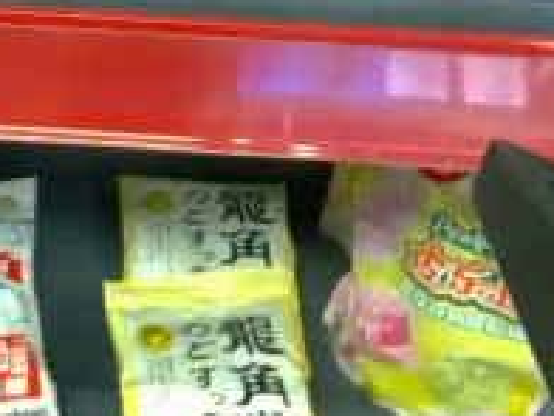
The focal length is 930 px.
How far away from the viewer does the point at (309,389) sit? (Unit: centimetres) It's roughly 62.7 centimetres from the lens.
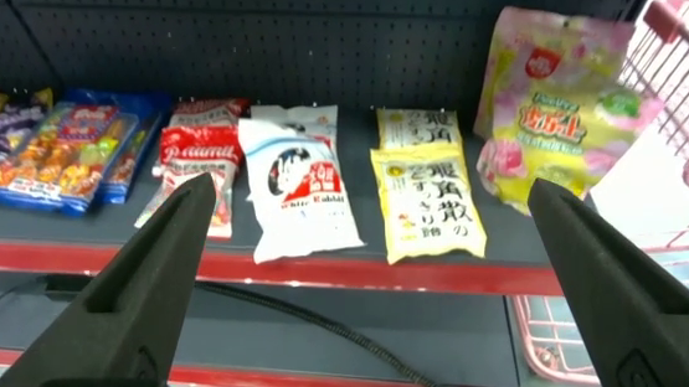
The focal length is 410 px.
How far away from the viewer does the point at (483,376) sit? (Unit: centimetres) It's roughly 74.9 centimetres from the lens.
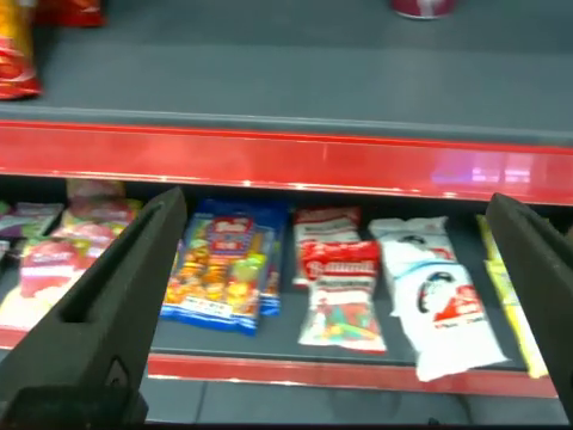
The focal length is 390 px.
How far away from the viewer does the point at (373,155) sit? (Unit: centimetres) It's roughly 26.3 centimetres from the lens.
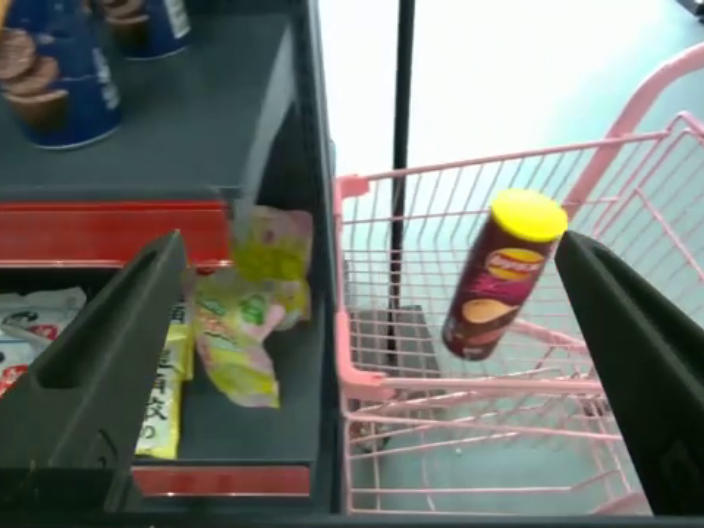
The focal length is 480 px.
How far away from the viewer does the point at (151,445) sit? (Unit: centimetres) It's roughly 54.6 centimetres from the lens.
